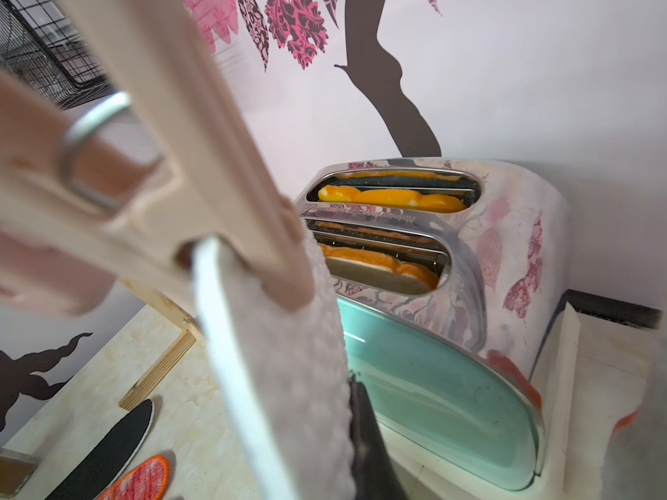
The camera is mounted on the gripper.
Q: the depth at the surface at <440, 423>? I need it in centimetres. A rough figure will do.
A: 17 cm
Q: In terms of distance from the camera, does the surface at <245, 63> exceed the surface at <583, 84>? True or false?
A: true
Q: Compared with the surface at <613, 379>, is the surface at <296, 86> closer to the camera? True or false?
A: false
Q: The surface at <344, 102>: less than 40 cm from camera? True or false?
A: true
Q: Where along the depth axis is the surface at <319, 183>, counting from the camera? I need it in centimetres. A rough figure will do.
A: 28 cm
Q: what's the real distance the surface at <440, 423> to the surface at <344, 102>
I need it in centimetres. A rough figure will do.
A: 32 cm
Q: The surface at <245, 63> to the surface at <613, 379>, how far? I need it in centimetres. A rough figure will do.
A: 53 cm
